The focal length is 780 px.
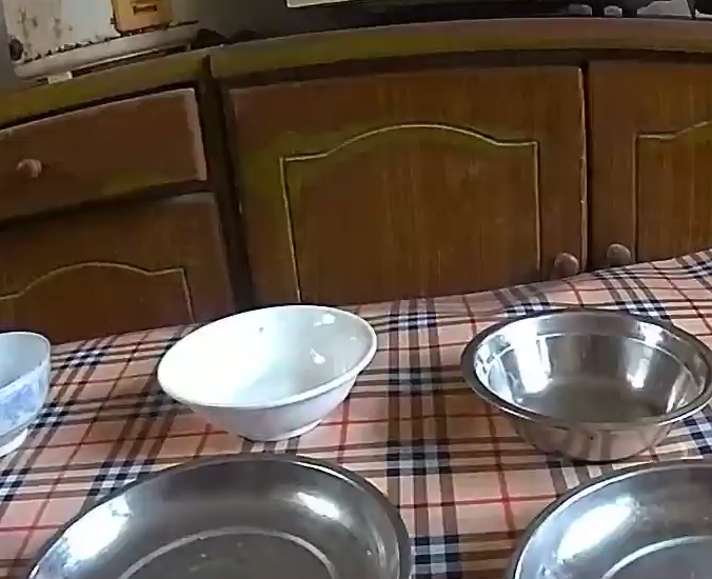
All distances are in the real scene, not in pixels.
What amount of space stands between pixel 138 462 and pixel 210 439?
0.178ft

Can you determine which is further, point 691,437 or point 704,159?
point 704,159

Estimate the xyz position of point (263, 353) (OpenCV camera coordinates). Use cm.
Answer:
(-7.1, 4.8, 60.3)

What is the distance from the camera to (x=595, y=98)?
79.8cm

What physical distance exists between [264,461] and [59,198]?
0.538 meters

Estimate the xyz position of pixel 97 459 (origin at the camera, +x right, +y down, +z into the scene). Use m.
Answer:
(-0.190, 0.117, 0.541)

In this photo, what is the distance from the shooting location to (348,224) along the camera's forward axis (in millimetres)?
869

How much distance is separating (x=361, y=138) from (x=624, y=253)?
0.314 metres

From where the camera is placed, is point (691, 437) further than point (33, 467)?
No

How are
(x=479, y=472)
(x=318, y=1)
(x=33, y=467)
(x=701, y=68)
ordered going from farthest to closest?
(x=318, y=1) > (x=701, y=68) > (x=33, y=467) > (x=479, y=472)

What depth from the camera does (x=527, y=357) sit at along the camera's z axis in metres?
0.547

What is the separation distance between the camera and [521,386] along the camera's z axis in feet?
1.769

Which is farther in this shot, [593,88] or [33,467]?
[593,88]

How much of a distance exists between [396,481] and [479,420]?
0.090 m

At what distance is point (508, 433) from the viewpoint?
0.517 meters

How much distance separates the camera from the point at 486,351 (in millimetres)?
539

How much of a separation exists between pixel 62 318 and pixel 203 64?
1.178 ft

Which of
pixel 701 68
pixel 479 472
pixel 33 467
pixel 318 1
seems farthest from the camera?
pixel 318 1

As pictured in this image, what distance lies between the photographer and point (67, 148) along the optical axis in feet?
2.753

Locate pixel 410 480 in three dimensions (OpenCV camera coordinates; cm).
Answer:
(3.4, 11.8, 47.7)

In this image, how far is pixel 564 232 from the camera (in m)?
0.849

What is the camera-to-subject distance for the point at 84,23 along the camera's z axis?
95.2cm

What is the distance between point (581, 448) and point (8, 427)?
404 millimetres
